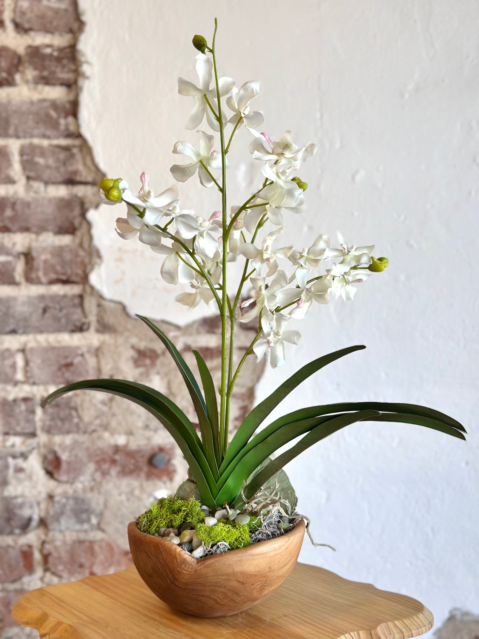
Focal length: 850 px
Input: Does the long green leaf at pixel (163, 416) lie beyond 80 cm of the camera?
1. Yes
2. No
Output: 1. Yes
Input: How far back from the lens is the wooden bowl at pixel (214, 572)?
1. 97 cm
2. 306 cm
3. 172 cm
Output: 1. 97 cm
Input: is the bowl rim at pixel (217, 556) closer than 73 cm to the camera
1. No
2. Yes
Output: 1. No
Input: Compute the depth of the green stem at pixel (225, 254) in camera coordinates.
1. 106 cm
2. 609 cm
3. 340 cm
4. 189 cm
Output: 1. 106 cm
